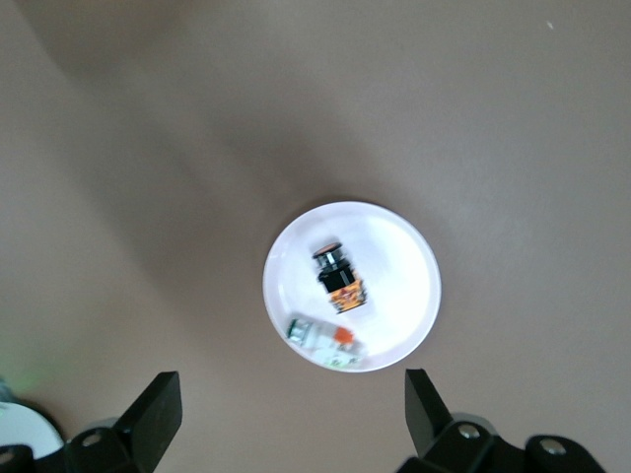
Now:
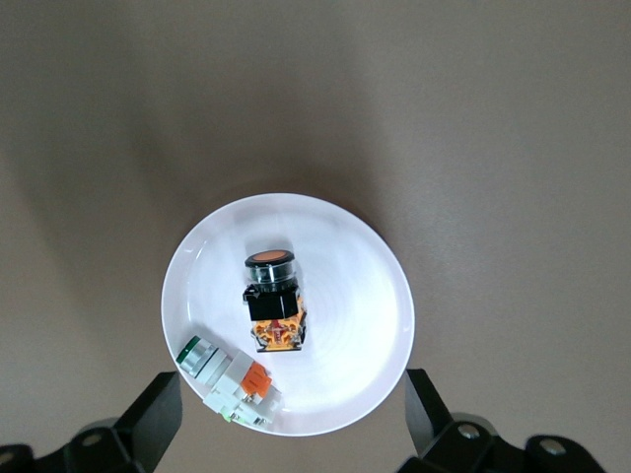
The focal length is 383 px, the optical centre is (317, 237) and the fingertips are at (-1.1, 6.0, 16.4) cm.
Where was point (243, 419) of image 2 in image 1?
[341, 362]
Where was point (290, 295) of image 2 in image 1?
[347, 269]
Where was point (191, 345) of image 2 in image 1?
[293, 325]
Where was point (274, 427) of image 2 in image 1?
[364, 365]
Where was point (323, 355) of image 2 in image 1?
[383, 306]
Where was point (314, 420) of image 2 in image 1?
[388, 354]
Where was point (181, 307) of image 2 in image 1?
[280, 302]
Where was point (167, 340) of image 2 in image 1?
[276, 326]
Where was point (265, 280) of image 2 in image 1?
[327, 263]
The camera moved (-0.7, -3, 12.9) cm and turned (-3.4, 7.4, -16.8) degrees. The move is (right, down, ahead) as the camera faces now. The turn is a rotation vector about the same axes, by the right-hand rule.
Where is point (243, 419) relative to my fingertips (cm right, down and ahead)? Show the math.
In image 1: (341, 362)
Lens distortion: small
Corrected for the turn = (341, 362) rotated by (3.4, -7.4, 16.8) degrees = (259, 333)
Disparity in y = 333 - 419 = -86 px
Pixels from centre = 333 - 237 = 96 px
Depth = (focal length * move down - pixels from centre * move ahead) / disparity = (383 * (-3) - 96 * 12.9) / (-86) = (-1149 - 1238.4) / (-86) = -2387.4 / (-86) = 27.8 cm
Right of the camera ≈ -5.5 cm
Down from the camera ≈ 13.3 cm
From the fingertips = (right, down, depth) - fingertips = (-5.5, 13.3, 27.8) - (-1.1, 6.0, 16.4) = (-4.4, 7.3, 11.4) cm
Would the fingertips close on that exact spot? no
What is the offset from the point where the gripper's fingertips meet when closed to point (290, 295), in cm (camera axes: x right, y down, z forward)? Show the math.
In image 1: (347, 269)
Lens distortion: small
Corrected for the turn = (347, 269) rotated by (3.4, -7.4, 16.8) degrees = (291, 247)
Disparity in y = 247 - 295 = -48 px
Pixels from centre = 247 - 237 = 10 px
Depth = (focal length * move down - pixels from centre * move ahead) / disparity = (383 * (-3) - 10 * 12.9) / (-48) = (-1149 - 129) / (-48) = -1278 / (-48) = 26.6 cm
Right of the camera = (x - centre x) * depth / focal length = (290 - 317) * 26.6 / 383 = -1.9 cm
Down from the camera = (y - centre y) * depth / focal length = (295 - 237) * 26.6 / 383 = 4.0 cm
From the fingertips = (right, down, depth) - fingertips = (-1.9, 4.0, 26.6) - (-1.1, 6.0, 16.4) = (-0.8, -2.0, 10.2) cm
Would the fingertips close on that exact spot? no
